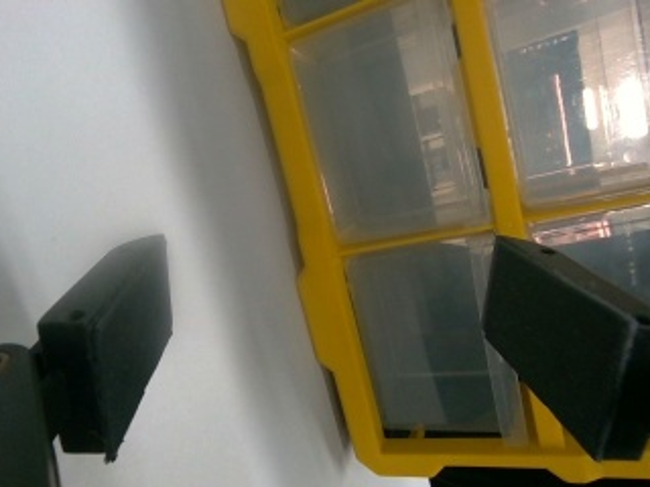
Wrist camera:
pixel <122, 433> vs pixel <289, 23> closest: Pixel <122, 433>.
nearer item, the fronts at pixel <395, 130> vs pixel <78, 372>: Pixel <78, 372>.
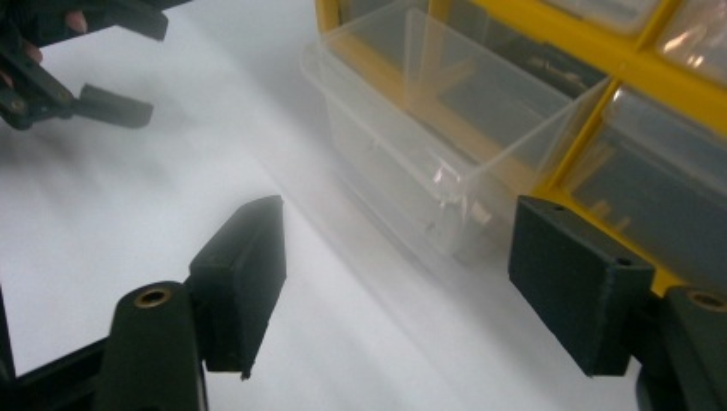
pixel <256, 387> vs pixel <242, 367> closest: Pixel <242, 367>.
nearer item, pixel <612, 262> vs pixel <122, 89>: Pixel <612, 262>.
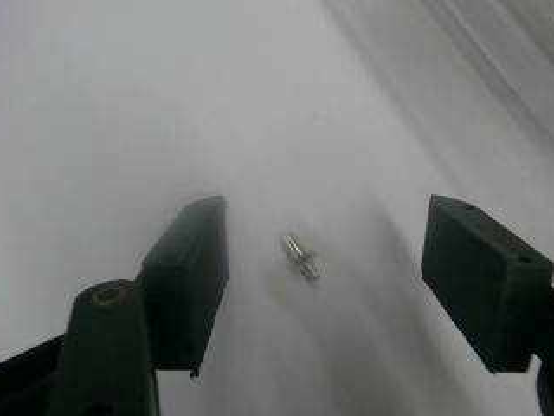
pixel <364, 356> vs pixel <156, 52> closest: Pixel <364, 356>.
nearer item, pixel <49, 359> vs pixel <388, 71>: Pixel <49, 359>.
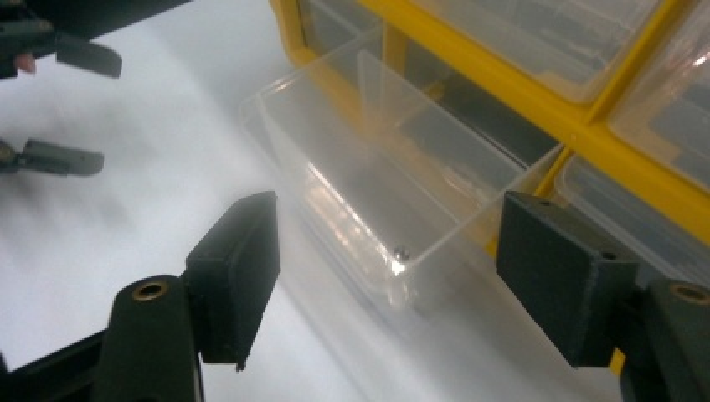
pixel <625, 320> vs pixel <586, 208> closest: Pixel <625, 320>.
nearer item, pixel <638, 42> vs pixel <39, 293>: Pixel <638, 42>.
